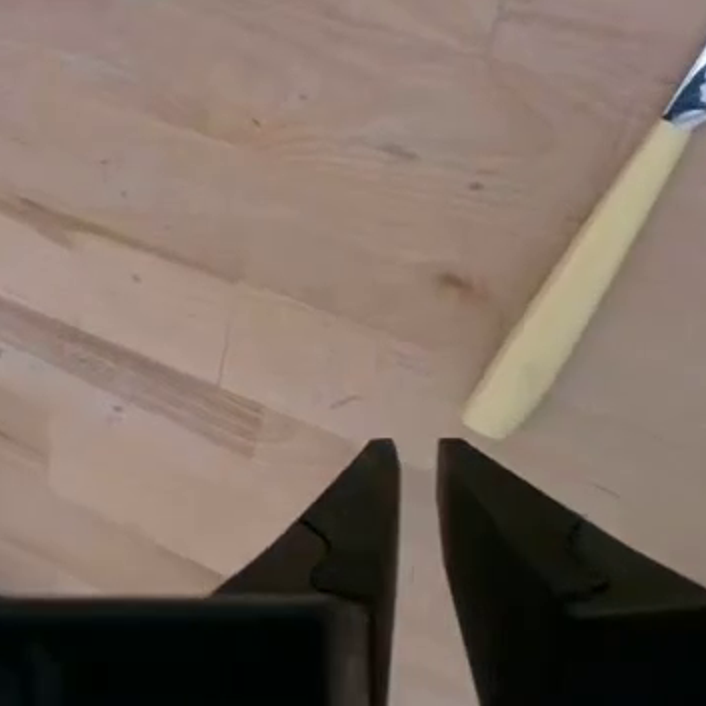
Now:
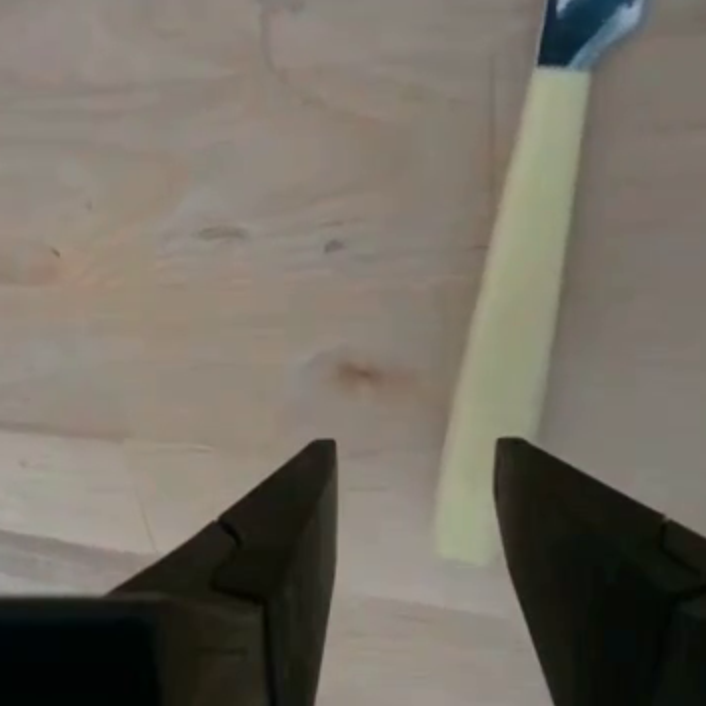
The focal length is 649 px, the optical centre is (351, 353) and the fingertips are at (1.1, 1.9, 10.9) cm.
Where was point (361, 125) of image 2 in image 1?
[531, 113]
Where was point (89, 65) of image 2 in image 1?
[353, 0]
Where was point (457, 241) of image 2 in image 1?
[564, 211]
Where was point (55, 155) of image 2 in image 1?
[292, 52]
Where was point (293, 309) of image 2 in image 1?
[425, 222]
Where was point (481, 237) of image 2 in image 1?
[582, 213]
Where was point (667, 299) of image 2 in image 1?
[685, 294]
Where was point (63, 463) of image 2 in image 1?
[173, 286]
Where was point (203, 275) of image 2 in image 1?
[368, 176]
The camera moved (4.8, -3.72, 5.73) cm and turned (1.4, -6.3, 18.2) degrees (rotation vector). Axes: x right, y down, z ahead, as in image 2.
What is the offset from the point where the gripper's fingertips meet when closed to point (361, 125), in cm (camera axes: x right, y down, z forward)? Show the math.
In image 1: (531, 113)
Lens distortion: small
With the camera's turn undone = (531, 113) rotated by (-1.4, 6.3, -18.2) degrees = (522, 67)
Parallax in x = 522 - 361 = 161 px
Pixels from centre = 522 - 351 = 171 px
Depth = (focal length · move right - pixels from centre · move ahead) / parallax = (649 · 4.8 - 171 · 5.73) / 161 = (3115.2 - 979.83) / 161 = 2135.37 / 161 = 13.3 cm
Right of the camera = (x - centre x) · depth / focal length = (361 - 351) · 13.3 / 649 = 0.2 cm
Down from the camera = (y - centre y) · depth / focal length = (125 - 353) · 13.3 / 649 = -4.7 cm
Offset = (right, down, depth) - fingertips = (0.2, -4.7, 13.3) - (1.1, 1.9, 10.9) = (-0.9, -6.6, 2.4) cm
Would closing now pinch that exact spot? no
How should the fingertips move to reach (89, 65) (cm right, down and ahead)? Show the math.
In image 1: (353, 0)
Lens distortion: small
With the camera's turn undone = (353, 0) rotated by (-1.4, 6.3, -18.2) degrees = (316, 27)
Parallax in x = 316 - 89 = 227 px
Pixels from centre = 316 - 351 = -35 px
Depth = (focal length · move right - pixels from centre · move ahead) / parallax = (649 · 4.8 - (-35) · 5.73) / 227 = (3115.2 - (-200.55)) / 227 = 3315.75 / 227 = 14.6 cm
Right of the camera ≈ -6.0 cm
Down from the camera ≈ -6.6 cm
Offset = (right, down, depth) - fingertips = (-6.0, -6.6, 14.6) - (1.1, 1.9, 10.9) = (-7.1, -8.5, 3.7) cm
Would closing now pinch that exact spot? no
